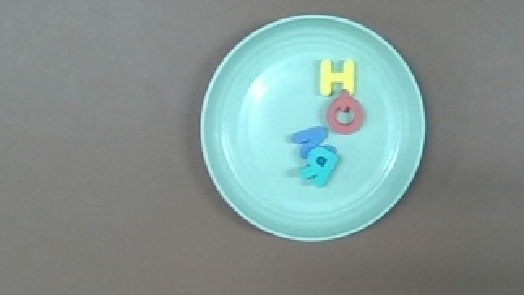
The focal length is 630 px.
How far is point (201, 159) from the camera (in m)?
0.59
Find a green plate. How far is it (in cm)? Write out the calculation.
Pixel: (247, 183)
Edges: (200, 128), (425, 128)
Size in the image = 425 - 200 = 225 px
True size ≈ 20.1 cm
Depth = focal length × true size / size in the image = 630 × 20.1 / 225 = 56.3 cm
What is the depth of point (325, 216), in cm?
58.7
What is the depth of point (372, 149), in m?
0.58
